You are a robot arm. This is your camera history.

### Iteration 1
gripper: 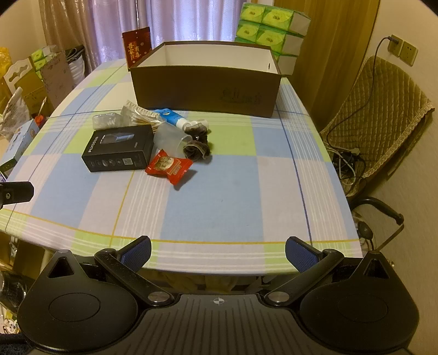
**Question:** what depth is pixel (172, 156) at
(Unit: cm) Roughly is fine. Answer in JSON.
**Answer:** {"answer_cm": 35}

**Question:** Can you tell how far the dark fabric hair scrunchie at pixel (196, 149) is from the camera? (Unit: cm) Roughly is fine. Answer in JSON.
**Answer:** {"answer_cm": 36}

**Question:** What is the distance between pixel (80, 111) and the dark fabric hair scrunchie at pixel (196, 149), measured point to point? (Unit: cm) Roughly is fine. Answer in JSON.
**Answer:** {"answer_cm": 43}


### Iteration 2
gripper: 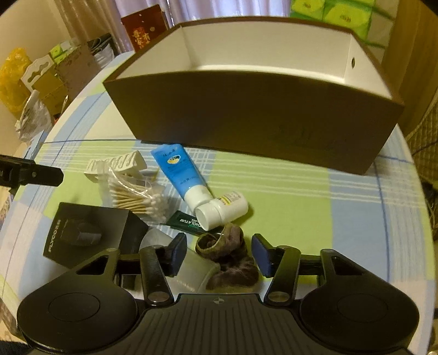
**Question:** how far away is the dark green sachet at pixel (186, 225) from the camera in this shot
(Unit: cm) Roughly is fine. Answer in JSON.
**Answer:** {"answer_cm": 22}

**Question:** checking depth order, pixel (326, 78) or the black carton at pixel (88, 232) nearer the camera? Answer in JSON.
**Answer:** {"answer": "black carton at pixel (88, 232)"}


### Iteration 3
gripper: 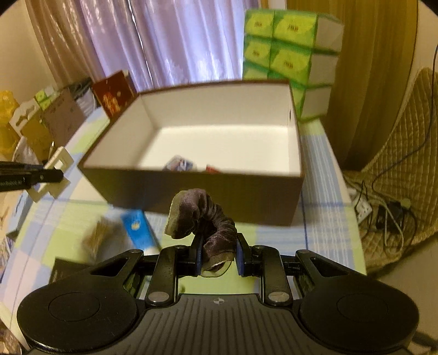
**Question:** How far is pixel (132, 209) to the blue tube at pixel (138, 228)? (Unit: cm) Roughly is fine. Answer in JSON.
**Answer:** {"answer_cm": 6}

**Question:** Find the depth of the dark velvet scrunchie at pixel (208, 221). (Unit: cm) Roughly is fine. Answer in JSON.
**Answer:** {"answer_cm": 13}

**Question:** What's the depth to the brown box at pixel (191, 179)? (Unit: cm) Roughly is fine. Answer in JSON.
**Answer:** {"answer_cm": 24}

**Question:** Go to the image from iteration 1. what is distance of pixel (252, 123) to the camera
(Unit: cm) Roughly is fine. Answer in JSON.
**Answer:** {"answer_cm": 45}

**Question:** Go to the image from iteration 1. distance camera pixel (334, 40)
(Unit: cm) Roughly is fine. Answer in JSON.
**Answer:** {"answer_cm": 63}

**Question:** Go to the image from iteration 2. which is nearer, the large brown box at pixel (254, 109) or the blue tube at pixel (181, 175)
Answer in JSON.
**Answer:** {"answer": "large brown box"}

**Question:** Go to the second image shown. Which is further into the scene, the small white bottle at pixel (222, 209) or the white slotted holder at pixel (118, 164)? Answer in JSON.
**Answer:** {"answer": "white slotted holder"}

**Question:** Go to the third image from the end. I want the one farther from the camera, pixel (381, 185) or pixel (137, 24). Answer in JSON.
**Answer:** {"answer": "pixel (137, 24)"}

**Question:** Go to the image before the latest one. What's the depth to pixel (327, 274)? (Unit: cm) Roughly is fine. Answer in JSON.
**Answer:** {"answer_cm": 6}

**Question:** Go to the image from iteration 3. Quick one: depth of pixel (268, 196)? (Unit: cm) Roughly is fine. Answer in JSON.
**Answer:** {"answer_cm": 24}

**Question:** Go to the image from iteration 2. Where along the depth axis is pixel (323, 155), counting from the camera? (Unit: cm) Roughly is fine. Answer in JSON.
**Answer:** {"answer_cm": 22}

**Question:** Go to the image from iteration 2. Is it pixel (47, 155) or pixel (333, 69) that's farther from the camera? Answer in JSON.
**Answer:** {"answer": "pixel (47, 155)"}

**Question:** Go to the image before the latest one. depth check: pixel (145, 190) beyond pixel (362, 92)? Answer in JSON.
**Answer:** {"answer": true}

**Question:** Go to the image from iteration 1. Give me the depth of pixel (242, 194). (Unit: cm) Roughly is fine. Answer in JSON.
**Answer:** {"answer_cm": 34}

